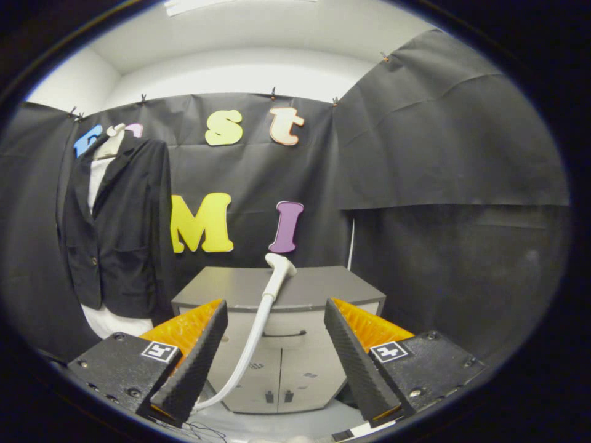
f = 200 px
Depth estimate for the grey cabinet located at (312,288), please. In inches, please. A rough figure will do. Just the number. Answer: 21
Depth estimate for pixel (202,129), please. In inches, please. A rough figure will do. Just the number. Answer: 33
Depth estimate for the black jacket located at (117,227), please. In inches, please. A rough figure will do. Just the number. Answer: 15
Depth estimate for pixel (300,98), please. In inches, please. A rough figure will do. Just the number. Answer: 37
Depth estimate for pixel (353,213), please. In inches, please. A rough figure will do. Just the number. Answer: 38
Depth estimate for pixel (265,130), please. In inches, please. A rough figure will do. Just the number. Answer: 36
